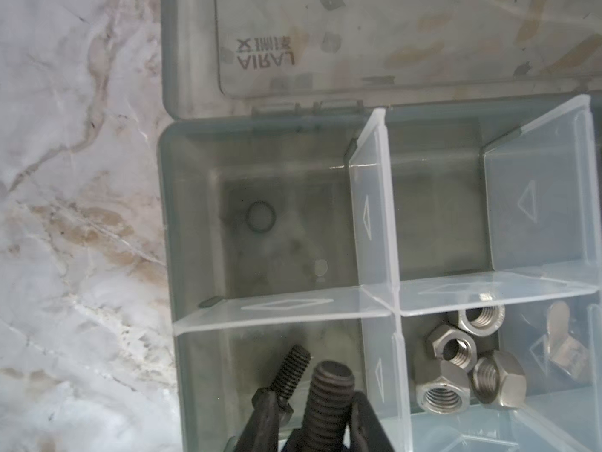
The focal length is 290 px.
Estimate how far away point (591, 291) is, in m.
0.097
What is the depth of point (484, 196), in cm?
15.1
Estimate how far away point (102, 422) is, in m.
0.142
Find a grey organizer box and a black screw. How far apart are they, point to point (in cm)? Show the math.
Grey organizer box: pixel (351, 219), depth ≈ 14.7 cm
Black screw: pixel (326, 418), depth ≈ 8.1 cm
Gap across the image ≈ 5.9 cm
Depth gap = 14.7 - 8.1 = 6.6 cm
Total distance = √(gap across the image² + depth gap²) = √(5.9² + 6.6²) = 8.9 cm
